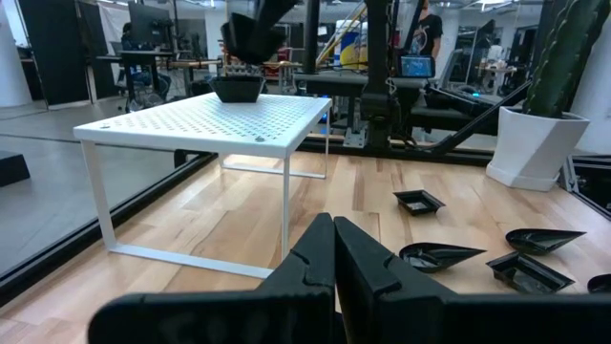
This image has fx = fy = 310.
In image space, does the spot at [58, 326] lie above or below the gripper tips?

Below

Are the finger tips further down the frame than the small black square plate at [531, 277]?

No

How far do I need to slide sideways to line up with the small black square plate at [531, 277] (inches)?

9.9 in to the right

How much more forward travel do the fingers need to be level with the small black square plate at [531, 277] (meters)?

Approx. 0.201 m

